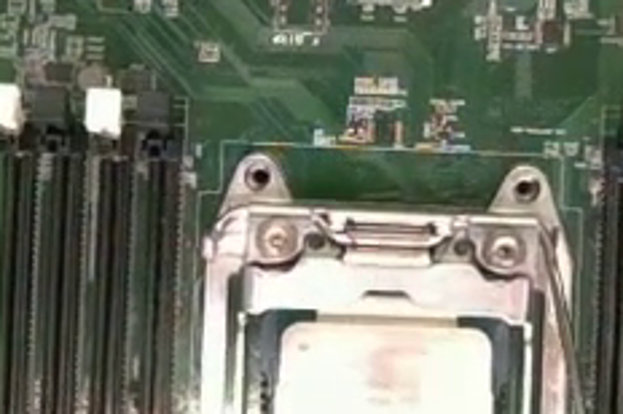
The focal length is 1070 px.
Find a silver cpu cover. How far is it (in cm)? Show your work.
Pixel: (379, 337)
Edge pixels: (203, 385), (566, 390)
Span in the image = √((566 − 203)² + (390 − 385)²) = 363 px
True span ≈ 7.5 cm
Distance = focal length × true span ÷ span in the image = 1070 × 7.5 ÷ 363 = 22.1 cm
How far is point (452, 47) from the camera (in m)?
0.223
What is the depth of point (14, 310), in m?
0.219
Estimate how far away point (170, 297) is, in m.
0.220
